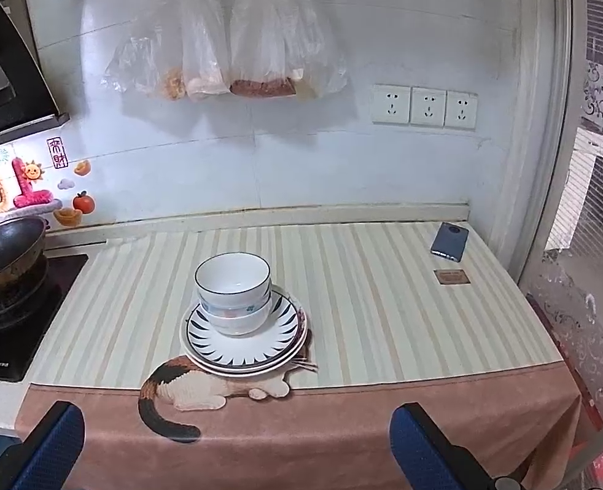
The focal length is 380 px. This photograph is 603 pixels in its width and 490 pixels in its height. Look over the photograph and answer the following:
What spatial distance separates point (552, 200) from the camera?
2.392 ft

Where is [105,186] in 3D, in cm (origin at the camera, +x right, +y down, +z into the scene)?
(-46.4, -15.4, 82.2)

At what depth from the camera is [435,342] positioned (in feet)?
1.999

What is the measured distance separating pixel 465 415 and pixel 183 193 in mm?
743

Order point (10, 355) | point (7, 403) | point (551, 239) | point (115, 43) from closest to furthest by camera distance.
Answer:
point (7, 403) → point (10, 355) → point (115, 43) → point (551, 239)

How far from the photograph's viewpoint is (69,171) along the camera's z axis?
782mm

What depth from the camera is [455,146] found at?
2.790 ft

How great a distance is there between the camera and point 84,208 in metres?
0.844

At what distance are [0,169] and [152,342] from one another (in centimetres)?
65.0

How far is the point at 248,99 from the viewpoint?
754 mm

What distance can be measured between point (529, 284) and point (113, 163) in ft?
3.411

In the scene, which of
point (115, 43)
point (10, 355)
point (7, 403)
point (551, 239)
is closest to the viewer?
point (7, 403)

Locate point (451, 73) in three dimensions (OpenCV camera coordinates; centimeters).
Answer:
(34.8, -38.9, 75.0)

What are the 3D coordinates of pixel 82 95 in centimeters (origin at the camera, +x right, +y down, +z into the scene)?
(-45.9, -35.0, 69.0)

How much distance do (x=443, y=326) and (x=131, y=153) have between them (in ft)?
2.435

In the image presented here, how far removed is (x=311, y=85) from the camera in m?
0.676

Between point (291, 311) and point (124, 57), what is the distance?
0.561 meters

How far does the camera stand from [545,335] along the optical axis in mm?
614

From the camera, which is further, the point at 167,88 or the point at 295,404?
the point at 167,88

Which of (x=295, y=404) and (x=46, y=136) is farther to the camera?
(x=46, y=136)

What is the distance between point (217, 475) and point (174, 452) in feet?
0.276

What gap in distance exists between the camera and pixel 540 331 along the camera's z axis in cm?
62.2

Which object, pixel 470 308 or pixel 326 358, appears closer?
pixel 326 358
